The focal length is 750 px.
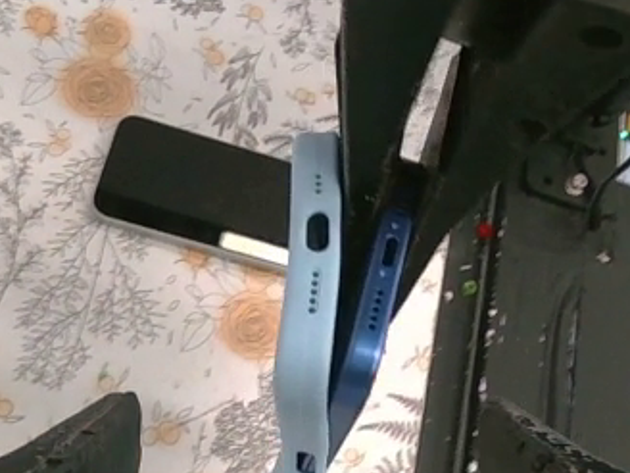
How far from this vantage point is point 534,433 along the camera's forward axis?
11.8 cm

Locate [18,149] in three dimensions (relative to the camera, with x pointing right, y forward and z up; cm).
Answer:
(-16.8, 43.1, 4.9)

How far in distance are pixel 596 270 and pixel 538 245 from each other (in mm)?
43

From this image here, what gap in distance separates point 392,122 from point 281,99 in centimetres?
34.2

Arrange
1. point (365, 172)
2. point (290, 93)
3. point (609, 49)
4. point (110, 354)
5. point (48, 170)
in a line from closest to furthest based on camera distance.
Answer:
point (609, 49)
point (365, 172)
point (110, 354)
point (48, 170)
point (290, 93)

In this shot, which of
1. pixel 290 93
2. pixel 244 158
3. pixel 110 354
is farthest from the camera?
pixel 290 93

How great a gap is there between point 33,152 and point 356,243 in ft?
1.007

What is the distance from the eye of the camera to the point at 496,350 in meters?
0.462

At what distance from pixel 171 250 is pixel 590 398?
0.900ft

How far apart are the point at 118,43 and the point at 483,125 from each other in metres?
0.370

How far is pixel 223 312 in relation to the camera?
0.424 metres

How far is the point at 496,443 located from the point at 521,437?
16 mm

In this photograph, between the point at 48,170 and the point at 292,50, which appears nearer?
the point at 48,170

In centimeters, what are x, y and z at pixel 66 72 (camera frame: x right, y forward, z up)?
(-14.9, 45.9, 9.7)

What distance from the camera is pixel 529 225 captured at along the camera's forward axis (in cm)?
50.6

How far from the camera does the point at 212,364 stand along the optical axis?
16.15 inches

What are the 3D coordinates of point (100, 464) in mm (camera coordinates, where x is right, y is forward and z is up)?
(-35, 118, -37)

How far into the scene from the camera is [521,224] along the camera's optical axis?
50.5 cm

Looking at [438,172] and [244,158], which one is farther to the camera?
[244,158]

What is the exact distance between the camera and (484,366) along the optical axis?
1.497ft

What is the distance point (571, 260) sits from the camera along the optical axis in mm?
502

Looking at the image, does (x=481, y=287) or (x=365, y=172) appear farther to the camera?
(x=481, y=287)

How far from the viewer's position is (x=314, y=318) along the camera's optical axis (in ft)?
0.522
